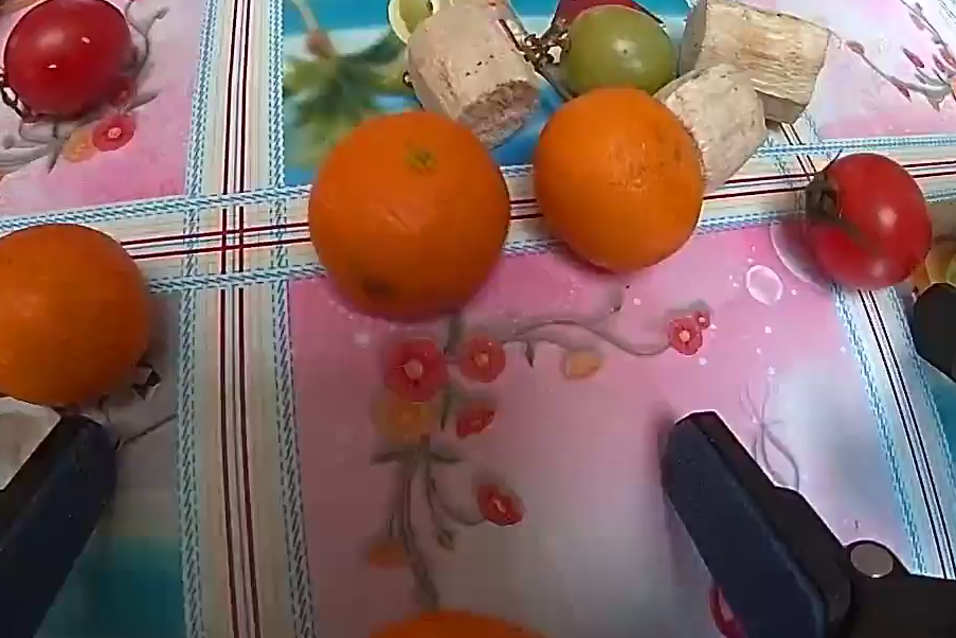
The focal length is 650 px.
Q1. width of the orange at (x=411, y=198)? Roughly is fine.
A1. 4 cm

Q2. Find the distance between the orange at (x=411, y=198) and the camera. Roughly is fine.
A2. 11 cm

